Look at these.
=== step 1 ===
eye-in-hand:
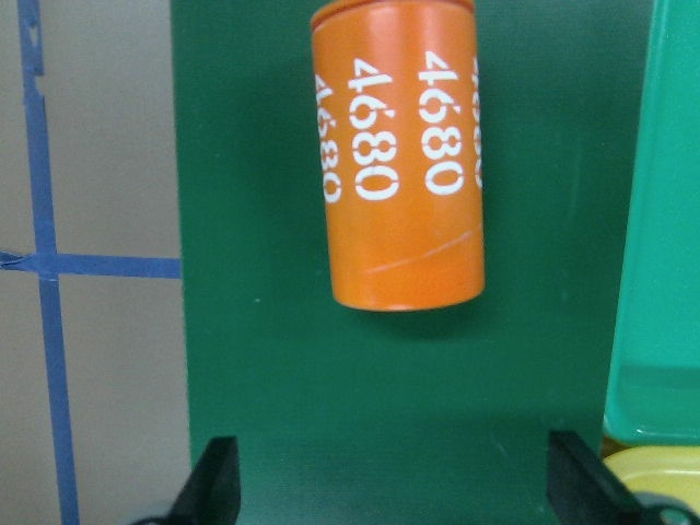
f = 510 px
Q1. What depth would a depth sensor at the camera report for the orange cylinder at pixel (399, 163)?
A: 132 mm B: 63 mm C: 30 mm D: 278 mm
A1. A

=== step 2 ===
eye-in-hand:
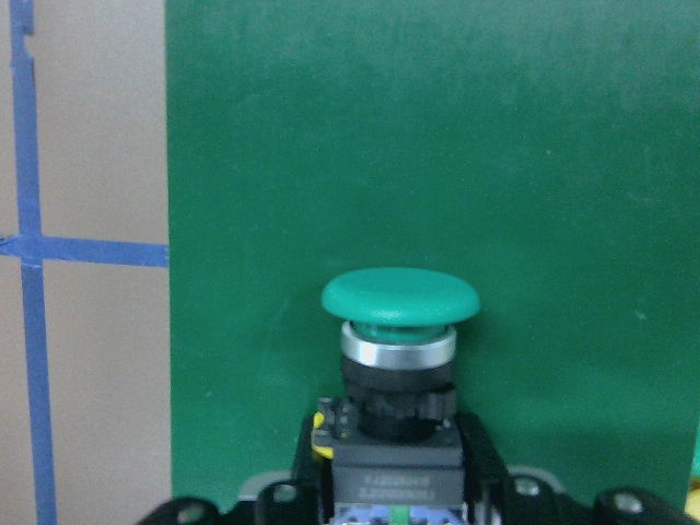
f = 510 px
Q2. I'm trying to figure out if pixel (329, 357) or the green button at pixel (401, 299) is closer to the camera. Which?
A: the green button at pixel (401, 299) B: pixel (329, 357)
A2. A

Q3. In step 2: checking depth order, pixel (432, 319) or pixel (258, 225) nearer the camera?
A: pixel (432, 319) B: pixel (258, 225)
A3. A

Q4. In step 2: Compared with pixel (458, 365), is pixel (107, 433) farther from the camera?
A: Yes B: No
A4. A

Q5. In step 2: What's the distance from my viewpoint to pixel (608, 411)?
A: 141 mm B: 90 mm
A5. A

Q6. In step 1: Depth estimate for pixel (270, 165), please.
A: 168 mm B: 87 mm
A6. A

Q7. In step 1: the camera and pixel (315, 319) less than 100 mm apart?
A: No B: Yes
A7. A

